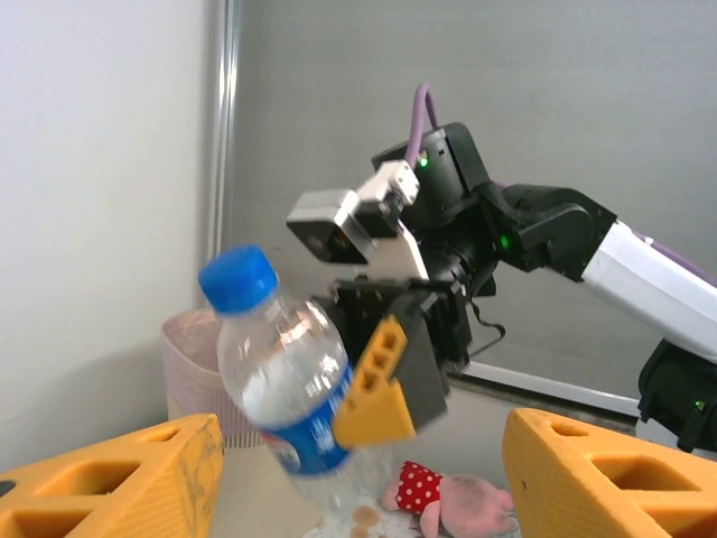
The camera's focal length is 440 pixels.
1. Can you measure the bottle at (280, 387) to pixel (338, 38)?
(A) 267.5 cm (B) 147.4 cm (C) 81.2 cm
C
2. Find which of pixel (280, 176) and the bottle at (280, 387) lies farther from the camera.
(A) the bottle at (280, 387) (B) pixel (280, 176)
B
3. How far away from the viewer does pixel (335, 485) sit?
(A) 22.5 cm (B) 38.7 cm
A
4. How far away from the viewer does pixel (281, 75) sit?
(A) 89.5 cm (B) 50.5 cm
A
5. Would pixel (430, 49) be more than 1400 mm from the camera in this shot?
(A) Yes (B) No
B
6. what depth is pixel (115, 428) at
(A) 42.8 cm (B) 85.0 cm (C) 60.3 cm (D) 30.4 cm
B
